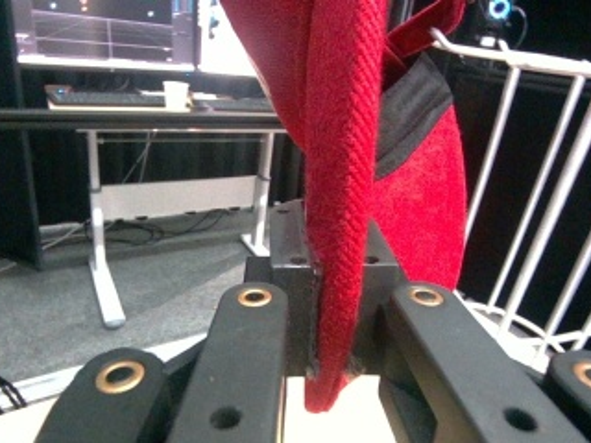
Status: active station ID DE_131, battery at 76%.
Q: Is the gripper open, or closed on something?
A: Closed on red fabric
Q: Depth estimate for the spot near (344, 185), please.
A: roughly 0.08 meters
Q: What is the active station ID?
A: The active station ID is DE_131.
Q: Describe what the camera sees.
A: A dark gripper is in the foreground with a piece of red fabric that has a dark grey patch. Behind it is a desk with a monitor, a keyboard and a white cup, standing on a grey floor. A white metal rack or railing is on the right, against a dark background.
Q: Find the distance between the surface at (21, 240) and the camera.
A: roughly 1.41 meters
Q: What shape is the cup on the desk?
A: Roughly cylindrical
